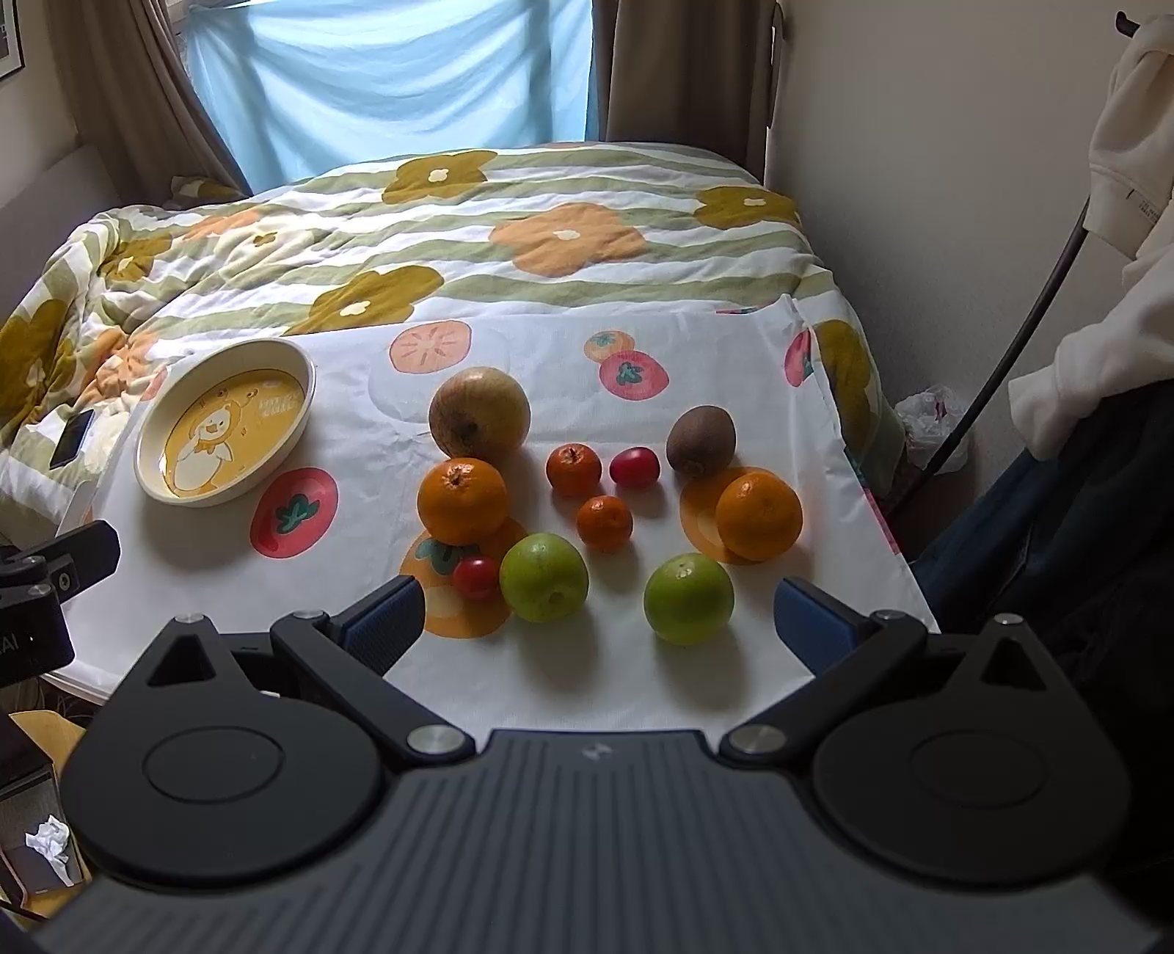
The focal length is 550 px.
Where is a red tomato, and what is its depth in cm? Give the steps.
Location: (633, 468)
Edges: (609, 467), (660, 467)
Size in the image = 660 - 609 = 51 px
Actual size ≈ 3.6 cm
Depth = focal length * actual size / size in the image = 550 * 3.6 / 51 = 38.8 cm
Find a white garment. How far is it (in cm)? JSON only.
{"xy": [1062, 398], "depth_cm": 24.4}
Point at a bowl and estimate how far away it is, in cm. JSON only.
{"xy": [226, 425], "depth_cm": 42.7}
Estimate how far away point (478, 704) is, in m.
0.29
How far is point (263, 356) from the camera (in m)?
0.47
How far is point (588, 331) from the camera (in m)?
0.51
